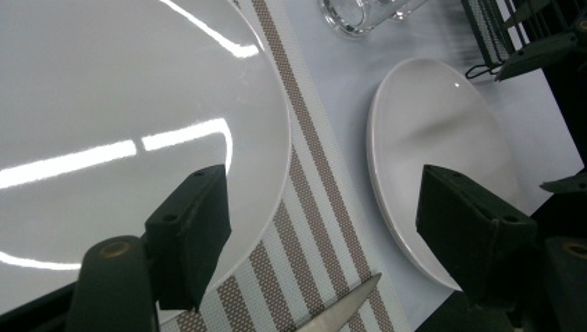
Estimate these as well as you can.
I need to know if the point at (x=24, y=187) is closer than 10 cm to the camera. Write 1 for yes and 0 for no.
0

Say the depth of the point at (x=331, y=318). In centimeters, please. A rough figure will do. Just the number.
19

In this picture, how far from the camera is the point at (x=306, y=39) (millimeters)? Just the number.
234

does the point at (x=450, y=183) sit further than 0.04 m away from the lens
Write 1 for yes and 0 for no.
1

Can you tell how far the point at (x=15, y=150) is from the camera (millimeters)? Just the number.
128

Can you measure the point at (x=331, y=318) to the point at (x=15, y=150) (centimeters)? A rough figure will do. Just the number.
19

